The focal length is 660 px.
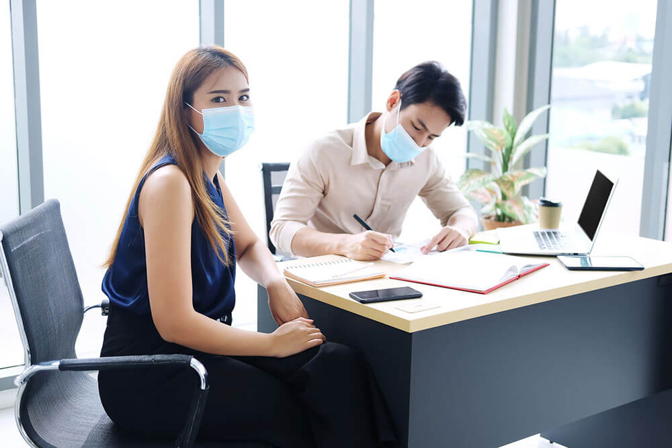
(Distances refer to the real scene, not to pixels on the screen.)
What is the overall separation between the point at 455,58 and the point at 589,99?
2.99 ft

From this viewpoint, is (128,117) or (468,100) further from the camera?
(468,100)

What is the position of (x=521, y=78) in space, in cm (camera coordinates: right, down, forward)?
(119, -93, 422)

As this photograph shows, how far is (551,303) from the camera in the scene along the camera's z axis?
163 cm

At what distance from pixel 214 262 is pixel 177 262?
0.19 metres

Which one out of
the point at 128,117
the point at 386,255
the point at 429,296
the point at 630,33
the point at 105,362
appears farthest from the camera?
the point at 630,33

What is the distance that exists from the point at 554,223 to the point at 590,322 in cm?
50

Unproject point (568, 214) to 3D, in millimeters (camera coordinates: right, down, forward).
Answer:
(1490, -60, 4203)

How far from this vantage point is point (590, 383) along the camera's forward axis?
177 cm

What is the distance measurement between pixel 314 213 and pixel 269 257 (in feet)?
1.82

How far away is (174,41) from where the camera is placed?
10.2 feet

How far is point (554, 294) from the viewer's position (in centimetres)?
157

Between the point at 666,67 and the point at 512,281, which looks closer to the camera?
the point at 512,281

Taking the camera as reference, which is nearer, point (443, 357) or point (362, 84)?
point (443, 357)

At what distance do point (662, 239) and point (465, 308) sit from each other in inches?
103

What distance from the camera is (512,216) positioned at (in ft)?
12.4

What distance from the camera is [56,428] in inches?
54.7

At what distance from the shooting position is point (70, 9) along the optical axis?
276 cm

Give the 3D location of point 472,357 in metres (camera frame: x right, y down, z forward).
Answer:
(0.31, 0.30, 1.50)

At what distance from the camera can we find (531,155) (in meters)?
4.22

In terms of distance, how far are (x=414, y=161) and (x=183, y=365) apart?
52.1 inches

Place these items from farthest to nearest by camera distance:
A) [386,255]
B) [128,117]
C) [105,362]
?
[128,117] → [386,255] → [105,362]

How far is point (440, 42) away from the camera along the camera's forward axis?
14.0ft
